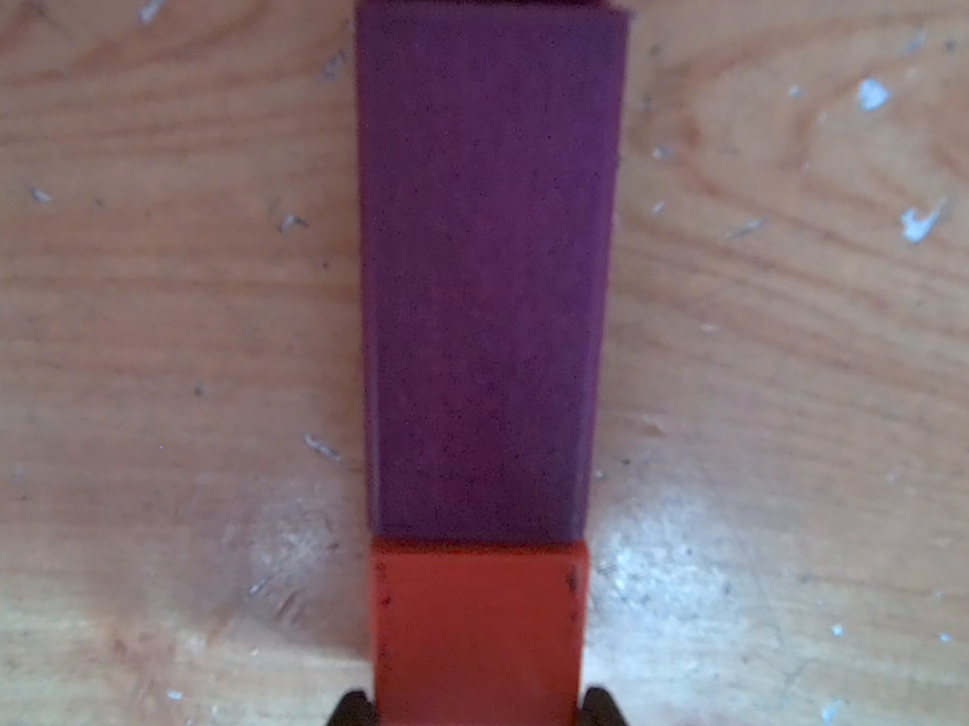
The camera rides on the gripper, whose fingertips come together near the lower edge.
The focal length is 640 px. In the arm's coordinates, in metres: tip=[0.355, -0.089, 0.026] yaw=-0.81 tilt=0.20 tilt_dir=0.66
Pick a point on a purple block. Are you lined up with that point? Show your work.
Purple block: at (478, 343)
Where the gripper would land: (474, 722)
Error right in the picture ≈ 0.000 m
Error up in the picture ≈ 0.057 m
Picture right, in the arm's axes = (cos(yaw), sin(yaw)) = (cos(-0.81), sin(-0.81)) = (0.689, -0.724)
Picture up, in the arm's axes = (-sin(yaw), cos(yaw)) = (0.724, 0.689)
Move = error right × picture right + error up × picture up = 0.000 × (0.689, -0.724) + 0.057 × (0.724, 0.689) = (0.041, 0.039) m
Goal = tip + move = (0.355, -0.089) + (0.041, 0.039) = (0.396, -0.050) m
Distance to move = √(0.041² + 0.039²) = 0.057 m
Lined up (within 0.02 m)? 0.057 ≥ 0.02, so no
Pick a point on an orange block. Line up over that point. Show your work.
Orange block: at (478, 611)
Where the gripper would land: (474, 722)
Error right in the picture ≈ 0.000 m
Error up in the picture ≈ 0.022 m
Picture right, in the arm's axes = (cos(yaw), sin(yaw)) = (cos(-0.81), sin(-0.81)) = (0.689, -0.724)
Picture up, in the arm's axes = (-sin(yaw), cos(yaw)) = (0.724, 0.689)
Move = error right × picture right + error up × picture up = 0.000 × (0.689, -0.724) + 0.022 × (0.724, 0.689) = (0.016, 0.015) m
Goal = tip + move = (0.355, -0.089) + (0.016, 0.015) = (0.371, -0.074) m
Distance to move = √(0.016² + 0.015²) = 0.022 m
Lined up already (within 0.02 m)? 0.022 ≥ 0.02, so no
